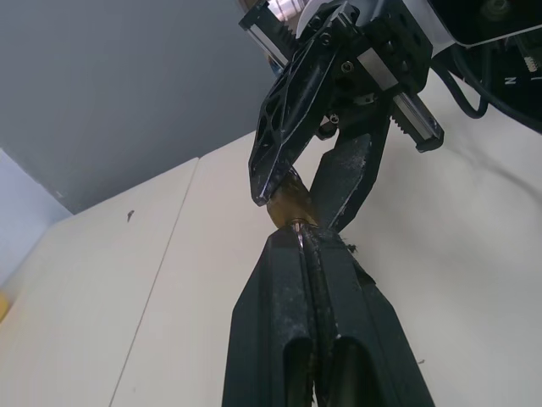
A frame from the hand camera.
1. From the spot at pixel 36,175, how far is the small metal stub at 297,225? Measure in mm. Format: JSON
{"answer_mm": 796}
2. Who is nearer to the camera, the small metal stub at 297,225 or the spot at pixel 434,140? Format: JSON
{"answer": "small metal stub at 297,225"}
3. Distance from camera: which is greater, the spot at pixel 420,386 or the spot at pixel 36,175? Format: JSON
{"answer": "spot at pixel 36,175"}
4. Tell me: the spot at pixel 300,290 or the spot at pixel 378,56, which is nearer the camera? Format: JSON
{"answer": "spot at pixel 300,290"}
